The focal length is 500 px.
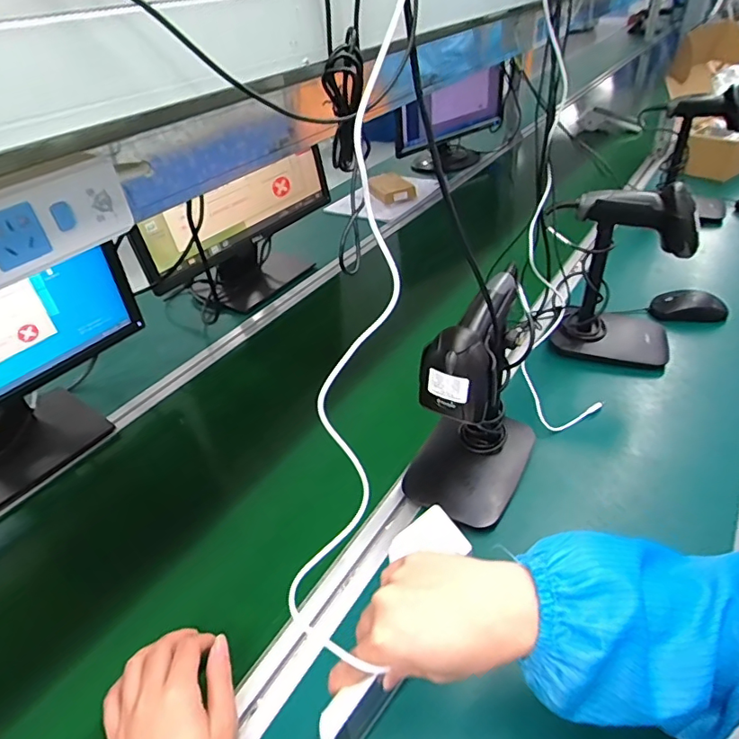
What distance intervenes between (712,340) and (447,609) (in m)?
0.699

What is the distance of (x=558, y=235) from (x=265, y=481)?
704 mm

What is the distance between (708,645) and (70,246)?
19.56 inches

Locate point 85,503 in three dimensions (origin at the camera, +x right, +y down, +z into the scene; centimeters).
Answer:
(-48.5, 22.8, 85.9)

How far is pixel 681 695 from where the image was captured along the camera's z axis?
0.310 meters

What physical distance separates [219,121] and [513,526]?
1.639ft

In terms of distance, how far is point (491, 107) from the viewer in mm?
1640

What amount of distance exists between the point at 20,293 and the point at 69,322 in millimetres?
75

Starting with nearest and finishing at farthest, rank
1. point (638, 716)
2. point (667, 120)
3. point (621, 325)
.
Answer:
1. point (638, 716)
2. point (621, 325)
3. point (667, 120)

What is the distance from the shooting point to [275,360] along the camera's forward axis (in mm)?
960

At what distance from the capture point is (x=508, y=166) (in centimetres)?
177.7

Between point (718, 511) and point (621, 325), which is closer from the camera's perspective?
point (718, 511)

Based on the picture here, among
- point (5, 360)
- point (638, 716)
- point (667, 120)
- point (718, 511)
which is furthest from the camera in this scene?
point (667, 120)

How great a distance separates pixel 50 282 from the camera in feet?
2.168

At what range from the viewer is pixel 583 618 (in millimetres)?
307

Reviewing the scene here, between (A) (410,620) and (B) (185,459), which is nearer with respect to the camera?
(A) (410,620)

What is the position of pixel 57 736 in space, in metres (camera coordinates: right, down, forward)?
(-0.508, 0.599, 0.819)

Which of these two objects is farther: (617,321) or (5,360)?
(617,321)

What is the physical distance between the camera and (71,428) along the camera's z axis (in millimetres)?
746

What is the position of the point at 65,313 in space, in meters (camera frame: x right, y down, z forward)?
(-0.418, -0.077, 0.691)

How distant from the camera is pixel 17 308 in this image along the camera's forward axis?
2.092 ft

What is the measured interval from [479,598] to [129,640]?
0.834m

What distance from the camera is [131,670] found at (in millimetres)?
423
